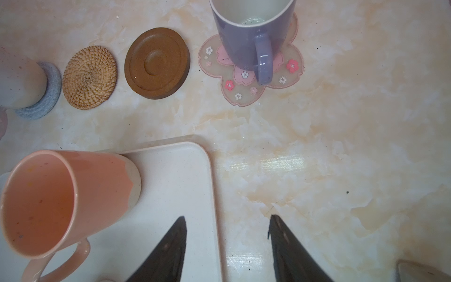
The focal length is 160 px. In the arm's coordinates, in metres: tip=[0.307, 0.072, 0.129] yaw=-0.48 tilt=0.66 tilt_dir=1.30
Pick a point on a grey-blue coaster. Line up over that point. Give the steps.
Grey-blue coaster: at (48, 97)
Spot straight below the gripper: (241, 195)
Offset right in the picture ~ -0.343 m
Offset up in the picture ~ 0.145 m
Picture right, in the arm's axes = (cos(yaw), sin(yaw)) = (cos(-0.48), sin(-0.48)) = (0.887, -0.462)
Picture up, in the arm's axes = (-sin(yaw), cos(yaw)) = (0.462, 0.887)
Move = offset right * picture right + offset up * picture up = -0.343 * (0.887, -0.462) + 0.145 * (0.462, 0.887) = (-0.237, 0.287) m
New position = tip + move = (0.307, 0.072) + (-0.237, 0.287) = (0.070, 0.359) m
Length of the move = sqrt((-0.237)**2 + 0.287**2) = 0.372 m
Lined up to begin with (within 0.02 m)? 0.372 >= 0.02, so no
